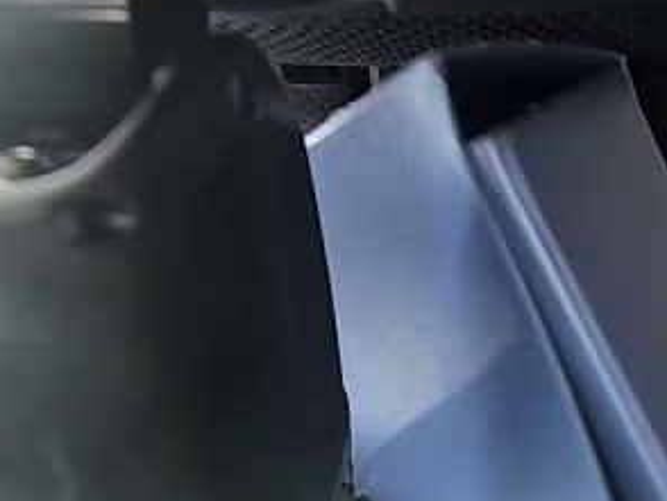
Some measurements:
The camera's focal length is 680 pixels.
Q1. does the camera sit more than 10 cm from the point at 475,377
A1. No.

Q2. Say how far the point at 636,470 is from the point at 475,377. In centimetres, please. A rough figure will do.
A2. Approximately 2 cm.

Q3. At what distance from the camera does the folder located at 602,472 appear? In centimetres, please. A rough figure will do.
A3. Approximately 6 cm.

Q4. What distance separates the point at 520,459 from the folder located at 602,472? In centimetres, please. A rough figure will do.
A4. Approximately 1 cm.

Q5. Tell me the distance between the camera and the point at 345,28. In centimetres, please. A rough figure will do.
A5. Approximately 7 cm.

